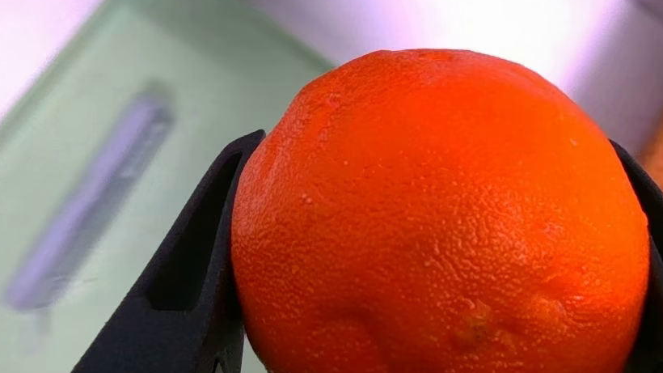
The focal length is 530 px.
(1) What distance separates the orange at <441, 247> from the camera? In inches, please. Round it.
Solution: Somewhere near 3 in.
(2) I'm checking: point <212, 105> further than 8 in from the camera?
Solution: Yes
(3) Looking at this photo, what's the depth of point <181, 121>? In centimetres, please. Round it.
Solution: Approximately 32 cm.
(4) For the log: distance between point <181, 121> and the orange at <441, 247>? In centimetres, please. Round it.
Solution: 27 cm or so.
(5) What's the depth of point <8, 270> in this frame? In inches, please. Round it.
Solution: I'd say 12 in.
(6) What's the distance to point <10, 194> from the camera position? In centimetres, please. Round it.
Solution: 31 cm, roughly.
